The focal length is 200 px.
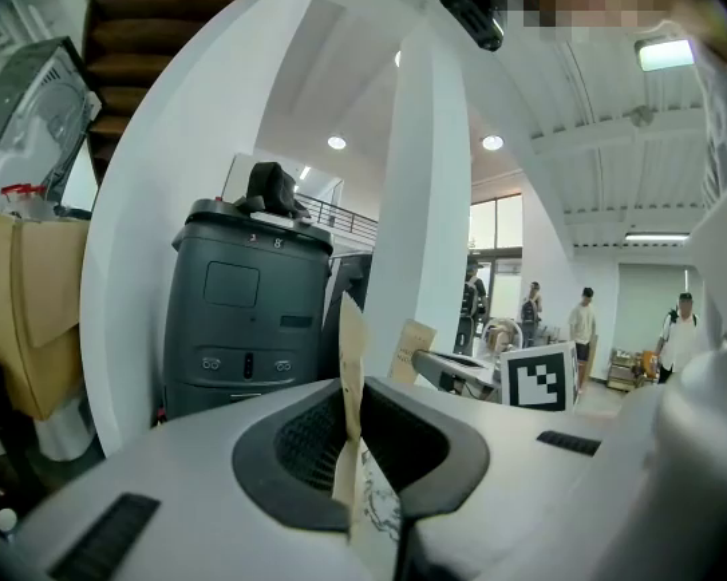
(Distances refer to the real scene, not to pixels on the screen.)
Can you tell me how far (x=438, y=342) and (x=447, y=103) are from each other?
82.2 centimetres

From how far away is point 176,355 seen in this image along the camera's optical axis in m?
0.46

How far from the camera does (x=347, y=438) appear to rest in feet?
0.32

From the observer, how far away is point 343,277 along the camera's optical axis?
1075mm

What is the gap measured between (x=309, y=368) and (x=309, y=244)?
459 millimetres

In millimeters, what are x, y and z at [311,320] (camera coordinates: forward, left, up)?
(706, 187, -110)

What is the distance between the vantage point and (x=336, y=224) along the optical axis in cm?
633.1

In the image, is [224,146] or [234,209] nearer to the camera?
[234,209]

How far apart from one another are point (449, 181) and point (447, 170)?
0.04 m

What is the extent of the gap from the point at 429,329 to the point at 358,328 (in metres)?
0.20

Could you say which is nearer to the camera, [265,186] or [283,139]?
[265,186]

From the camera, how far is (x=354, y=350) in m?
0.10

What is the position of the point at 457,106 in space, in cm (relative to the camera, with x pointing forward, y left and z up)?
(56.7, -37.2, 69.9)

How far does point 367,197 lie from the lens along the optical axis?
679.6 cm

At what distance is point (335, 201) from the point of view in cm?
643.5

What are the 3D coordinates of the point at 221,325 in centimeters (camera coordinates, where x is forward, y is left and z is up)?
(51.9, 42.1, -11.0)

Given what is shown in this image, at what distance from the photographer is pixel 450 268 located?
556 mm

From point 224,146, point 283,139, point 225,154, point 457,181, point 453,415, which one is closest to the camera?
point 453,415

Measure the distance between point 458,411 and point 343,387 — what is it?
0.06m

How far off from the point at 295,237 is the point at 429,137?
1.749ft

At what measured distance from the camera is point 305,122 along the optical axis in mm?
4298

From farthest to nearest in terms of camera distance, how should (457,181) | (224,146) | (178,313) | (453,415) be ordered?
(224,146) > (457,181) > (178,313) > (453,415)

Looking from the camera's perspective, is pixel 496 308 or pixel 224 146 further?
pixel 496 308
